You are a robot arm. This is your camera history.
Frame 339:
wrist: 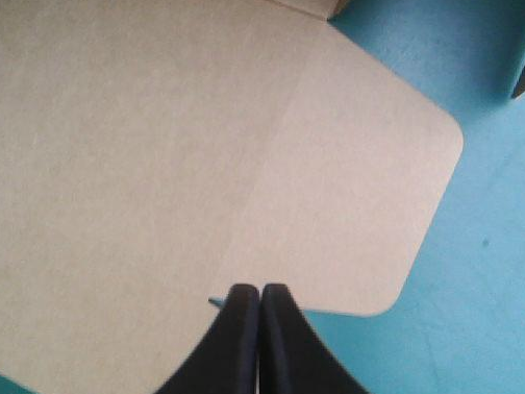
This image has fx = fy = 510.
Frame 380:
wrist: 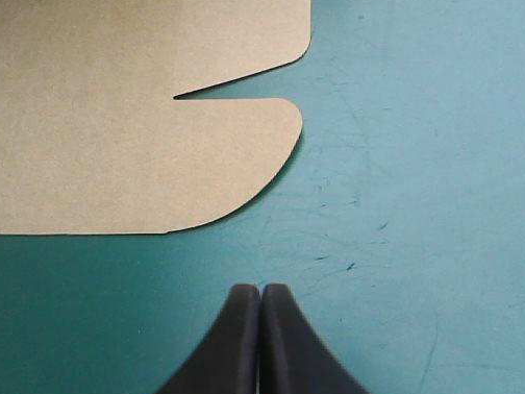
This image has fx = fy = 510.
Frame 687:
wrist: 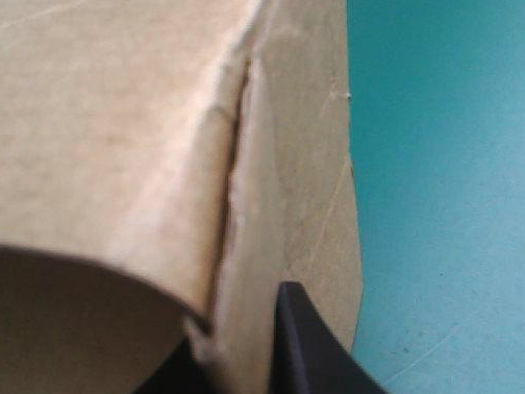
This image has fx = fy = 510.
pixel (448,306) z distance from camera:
227 millimetres
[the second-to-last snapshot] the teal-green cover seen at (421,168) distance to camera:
331 millimetres
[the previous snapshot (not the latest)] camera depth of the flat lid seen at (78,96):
379 millimetres
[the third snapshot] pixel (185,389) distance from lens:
77 millimetres
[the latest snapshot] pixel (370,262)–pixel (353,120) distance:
89 millimetres
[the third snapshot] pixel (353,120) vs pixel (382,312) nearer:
pixel (382,312)
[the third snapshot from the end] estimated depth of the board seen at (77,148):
319 millimetres
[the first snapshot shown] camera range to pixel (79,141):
319 millimetres
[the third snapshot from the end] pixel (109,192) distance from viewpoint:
316 millimetres
